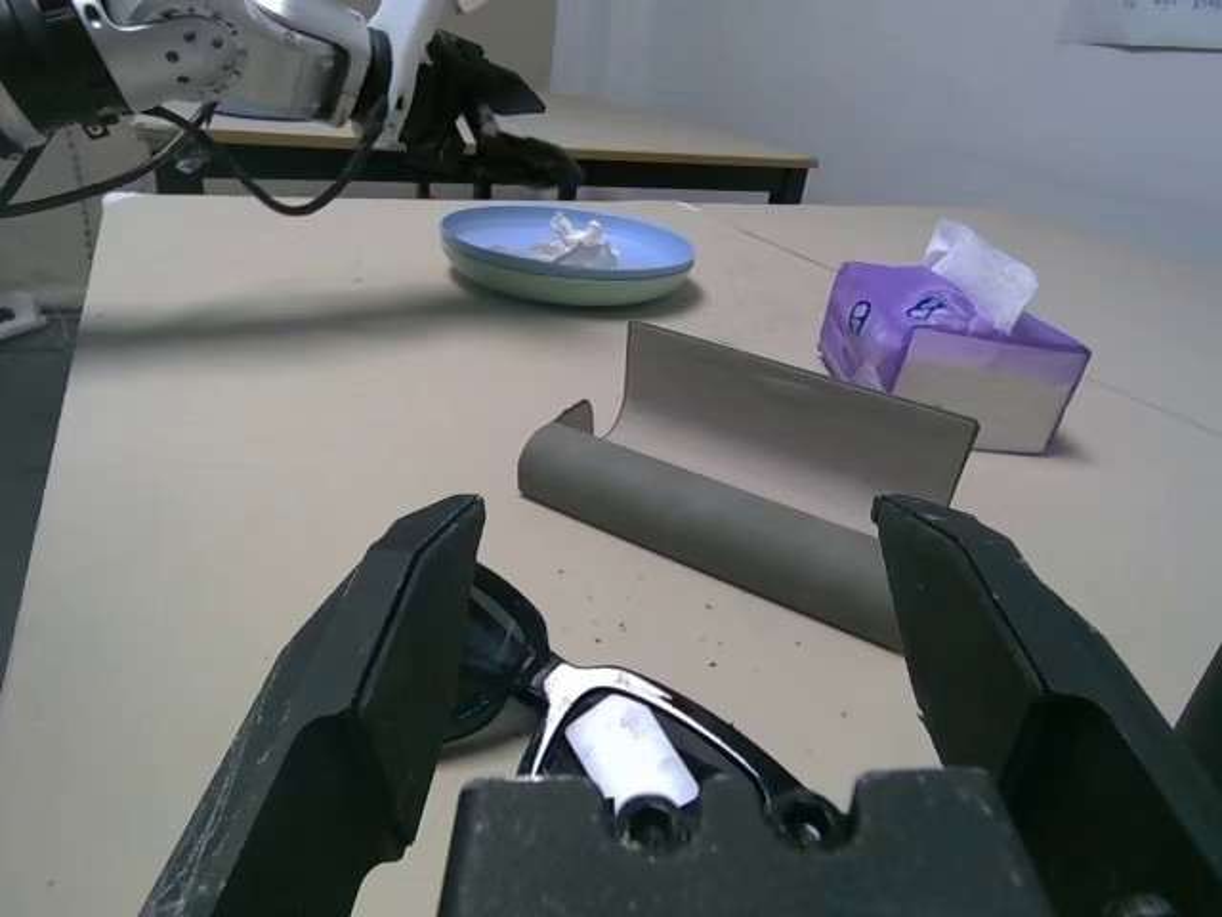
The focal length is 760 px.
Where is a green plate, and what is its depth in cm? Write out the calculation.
Position in the image: (554, 287)
Opposite edges: (454, 269), (667, 292)
Size in the image = √((667 − 454)² + (292 − 269)²) = 214 px
Real size ≈ 14.5 cm
Distance from the camera = focal length × real size ÷ size in the image = 760 × 14.5 ÷ 214 = 51.5 cm
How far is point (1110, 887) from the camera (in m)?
0.07
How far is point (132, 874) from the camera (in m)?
0.15
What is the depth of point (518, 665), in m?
0.19
